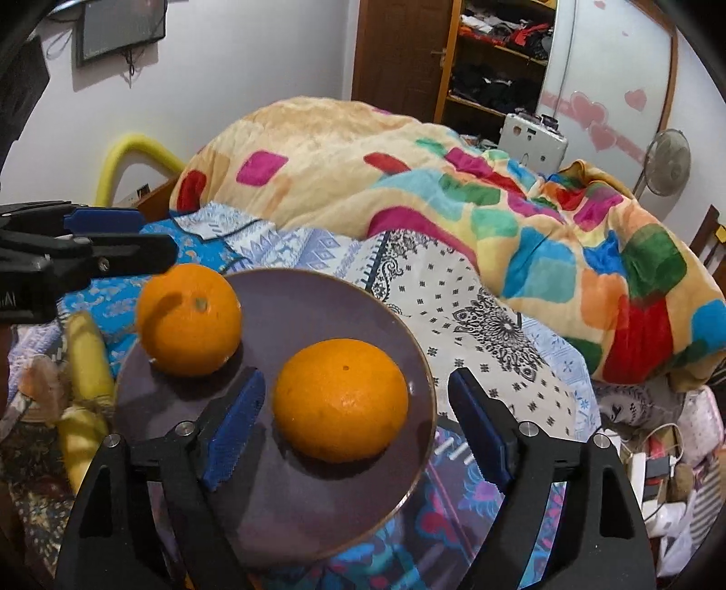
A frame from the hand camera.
proximity winner the point at column 132, row 414 vs the point at column 555, row 208:
The point at column 132, row 414.
farther of the point at column 463, row 114 and the point at column 202, row 296:
The point at column 463, row 114.
closest between the point at column 287, row 429 and the point at column 437, row 133:
The point at column 287, row 429.
the point at column 305, row 65 observed depth:
150.2 centimetres.
distance from the point at column 437, row 133 to the point at column 202, row 296:
80.8 centimetres.
estimated 3D distance, the point at column 305, row 65 to the point at column 555, row 208:
195.2 centimetres.
